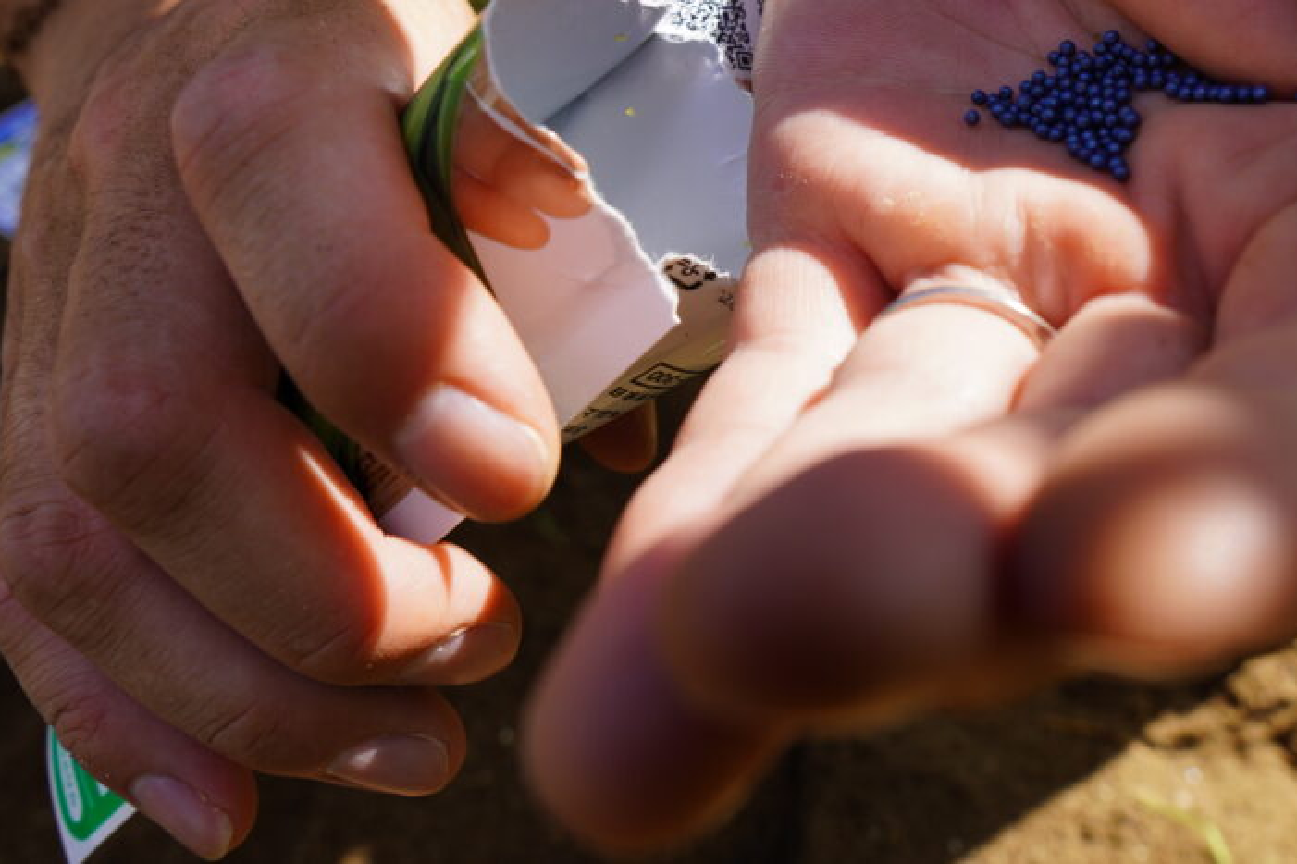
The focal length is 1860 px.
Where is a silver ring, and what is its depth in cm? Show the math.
Location: (981, 304)
Opposite edges: (901, 295), (1053, 326)
Apparent size = sqrt((1053 - 901)^2 + (326 - 295)^2) = 155 px
Real size: about 1.9 cm
Distance from the camera = focal length * real size / apparent size = 1860 * 1.9 / 155 = 22.8 cm
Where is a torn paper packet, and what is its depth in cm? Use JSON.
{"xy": [615, 172], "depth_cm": 26.6}
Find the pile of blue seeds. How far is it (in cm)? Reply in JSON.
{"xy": [1109, 98], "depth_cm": 25.0}
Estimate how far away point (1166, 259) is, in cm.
22.3
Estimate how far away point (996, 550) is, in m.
0.17
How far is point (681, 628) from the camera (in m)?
0.17
